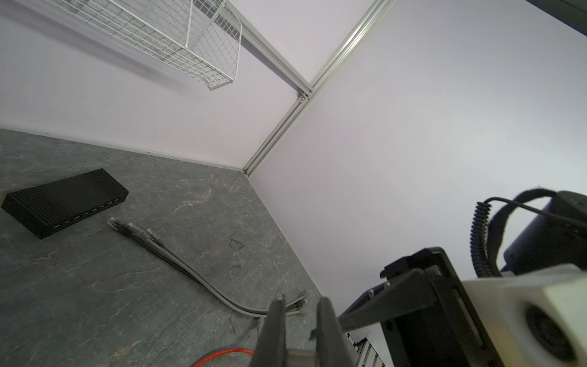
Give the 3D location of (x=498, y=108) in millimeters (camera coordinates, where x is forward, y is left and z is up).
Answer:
(601, -550, 188)

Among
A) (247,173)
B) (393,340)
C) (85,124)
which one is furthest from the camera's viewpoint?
(247,173)

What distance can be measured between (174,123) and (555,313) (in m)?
0.709

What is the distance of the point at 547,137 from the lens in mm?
550

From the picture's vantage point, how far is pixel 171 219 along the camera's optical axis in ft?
1.659

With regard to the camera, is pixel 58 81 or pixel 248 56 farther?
pixel 248 56

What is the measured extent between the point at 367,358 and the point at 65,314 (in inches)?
27.92

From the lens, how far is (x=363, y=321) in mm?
137

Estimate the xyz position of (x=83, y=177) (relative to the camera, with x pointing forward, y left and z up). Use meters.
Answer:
(0.402, 0.372, 0.010)

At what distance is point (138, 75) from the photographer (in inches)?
19.39

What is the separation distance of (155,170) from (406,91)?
0.762 metres

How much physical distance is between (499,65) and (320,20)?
507mm

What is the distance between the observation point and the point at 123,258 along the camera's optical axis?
0.383m

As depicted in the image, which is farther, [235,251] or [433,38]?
[433,38]

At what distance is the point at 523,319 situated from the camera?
100 millimetres

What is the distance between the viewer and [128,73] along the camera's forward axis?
1.571ft

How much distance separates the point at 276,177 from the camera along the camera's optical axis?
90.9cm

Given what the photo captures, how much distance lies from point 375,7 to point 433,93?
1.130 feet

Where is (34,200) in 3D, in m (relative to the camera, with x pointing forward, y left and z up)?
(0.328, 0.374, -0.024)

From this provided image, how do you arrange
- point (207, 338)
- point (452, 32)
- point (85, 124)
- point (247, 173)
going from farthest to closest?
point (247, 173)
point (452, 32)
point (85, 124)
point (207, 338)

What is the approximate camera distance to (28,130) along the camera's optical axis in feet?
1.385

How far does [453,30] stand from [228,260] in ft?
2.876

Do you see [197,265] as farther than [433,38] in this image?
No
